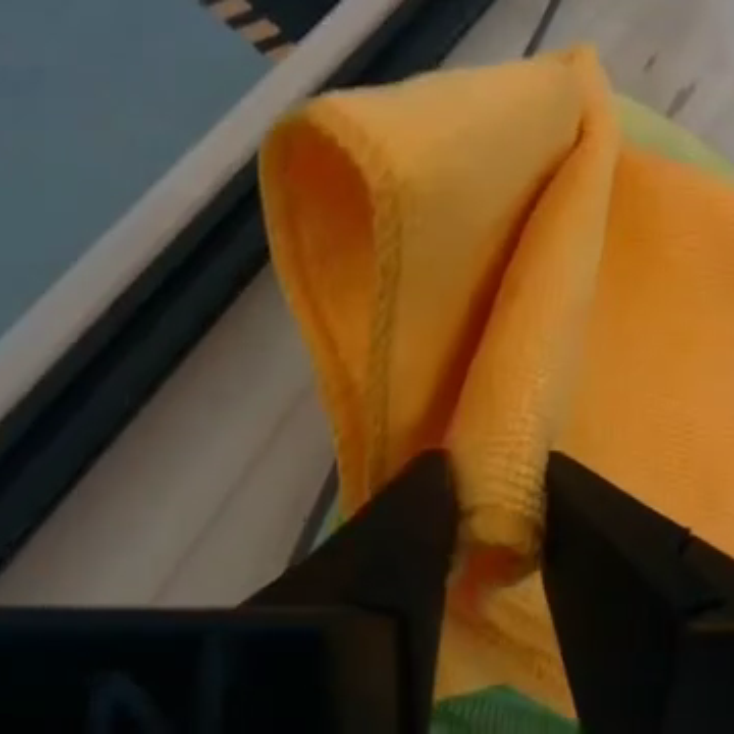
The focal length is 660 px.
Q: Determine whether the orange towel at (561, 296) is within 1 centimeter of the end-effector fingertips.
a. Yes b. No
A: b
